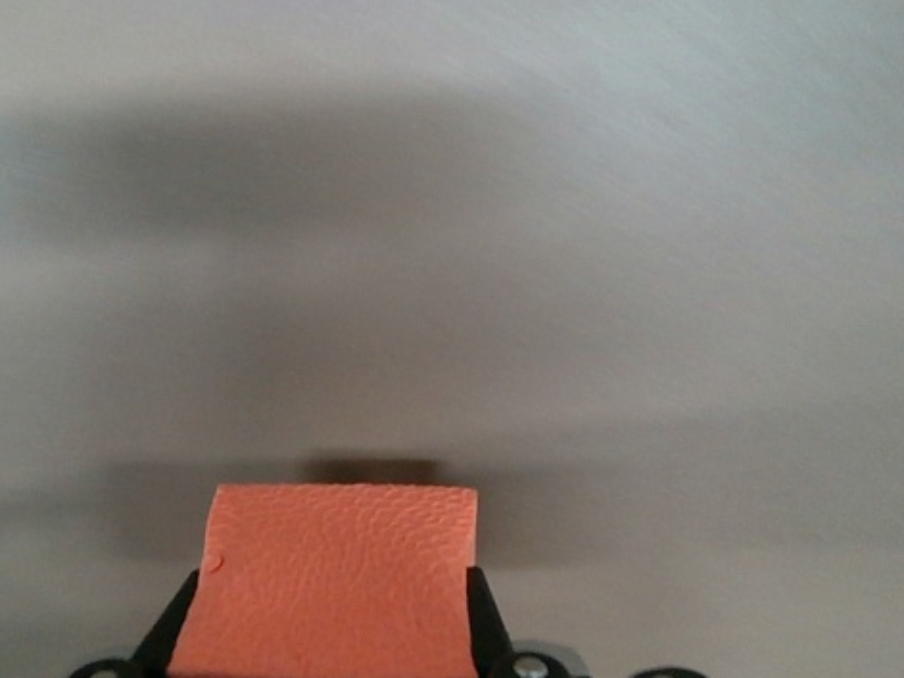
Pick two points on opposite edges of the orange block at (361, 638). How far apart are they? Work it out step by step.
Real size ~ 4.9 cm
Edge pixels: (179, 638), (469, 638)
Size in the image = 469 - 179 = 290 px
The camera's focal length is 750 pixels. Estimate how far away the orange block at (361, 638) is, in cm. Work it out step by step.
Distance = focal length * real size / size in the image = 750 * 4.9 / 290 = 12.7 cm
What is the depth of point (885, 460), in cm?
18.2
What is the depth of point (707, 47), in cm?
16.0
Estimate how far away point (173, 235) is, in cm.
18.1
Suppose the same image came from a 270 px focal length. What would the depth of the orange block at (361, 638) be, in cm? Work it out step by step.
Distance = focal length * real size / size in the image = 270 * 4.9 / 290 = 4.6 cm
